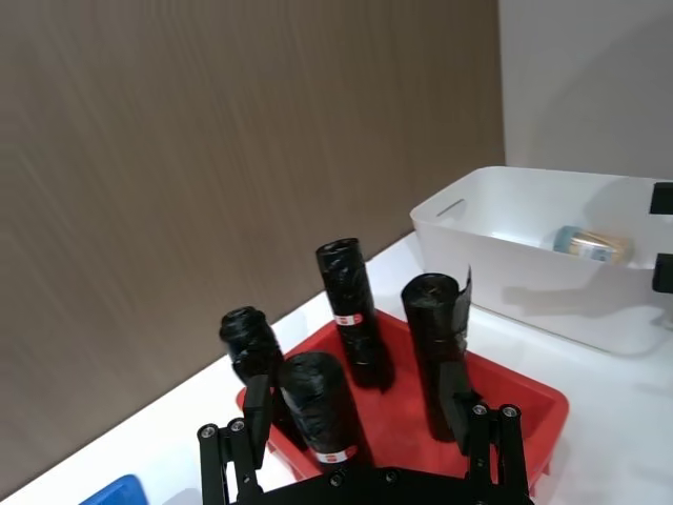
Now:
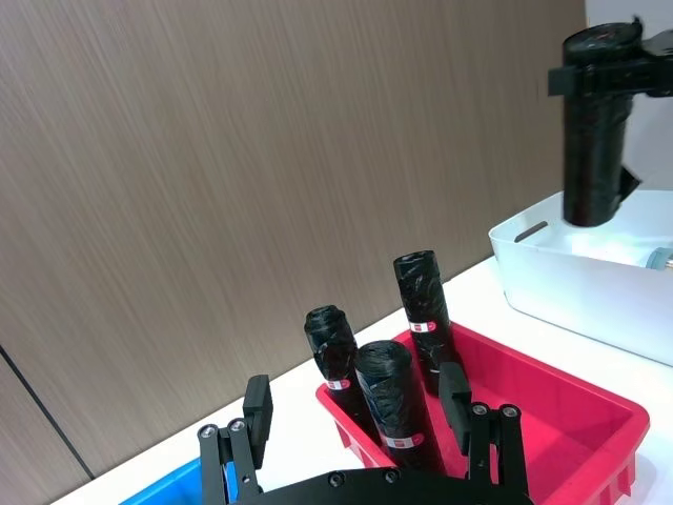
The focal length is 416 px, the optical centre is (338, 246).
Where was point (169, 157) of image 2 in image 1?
[37, 133]
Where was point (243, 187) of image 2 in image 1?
[138, 169]
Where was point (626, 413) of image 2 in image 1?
[548, 402]
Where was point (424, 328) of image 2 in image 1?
[350, 321]
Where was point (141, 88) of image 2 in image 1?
out of view
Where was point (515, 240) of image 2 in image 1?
[436, 218]
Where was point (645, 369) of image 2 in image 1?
[555, 345]
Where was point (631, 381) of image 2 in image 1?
[544, 358]
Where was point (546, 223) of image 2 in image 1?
[463, 200]
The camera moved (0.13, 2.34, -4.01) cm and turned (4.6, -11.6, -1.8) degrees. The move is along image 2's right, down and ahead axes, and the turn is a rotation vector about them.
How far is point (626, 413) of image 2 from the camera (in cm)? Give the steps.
Match in image 1: (548, 402)
Lens distortion: small
Corrected for the turn = (548, 402) rotated by (-4.6, 11.6, 1.8) degrees = (672, 476)
Shift in y = 476 - 413 = 63 px
Pixels from centre = 476 - 246 = 230 px
Depth = (focal length * move down - pixels from centre * move ahead) / shift = (416 * 2.34 - 230 * (-4.01)) / 63 = (973.44 - (-922.3)) / 63 = 1895.74 / 63 = 30.1 cm
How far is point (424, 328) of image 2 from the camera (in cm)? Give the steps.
Match in image 1: (350, 321)
Lens distortion: small
Corrected for the turn = (350, 321) rotated by (-4.6, 11.6, 1.8) degrees = (434, 360)
Shift in y = 360 - 328 = 32 px
Pixels from centre = 360 - 246 = 114 px
Depth = (focal length * move down - pixels from centre * move ahead) / shift = (416 * 2.34 - 114 * (-4.01)) / 32 = (973.44 - (-457.14)) / 32 = 1430.58 / 32 = 44.7 cm
